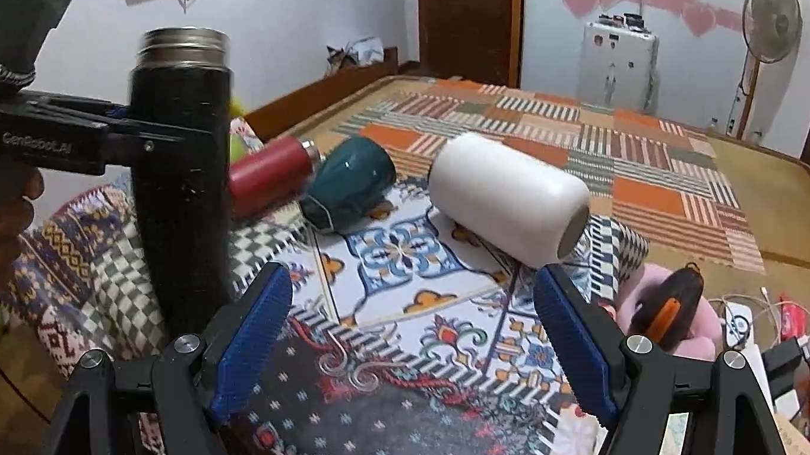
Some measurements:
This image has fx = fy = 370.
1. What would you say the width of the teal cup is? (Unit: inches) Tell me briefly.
Roughly 2.6 inches.
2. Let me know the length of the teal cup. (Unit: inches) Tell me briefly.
I make the teal cup about 4.0 inches.
